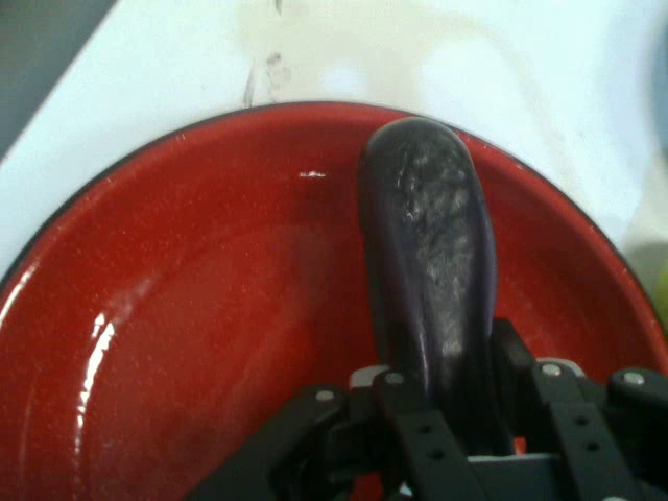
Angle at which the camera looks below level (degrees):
69°
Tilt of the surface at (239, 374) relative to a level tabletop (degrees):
3°
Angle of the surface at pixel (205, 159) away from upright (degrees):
28°
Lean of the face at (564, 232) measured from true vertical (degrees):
35°
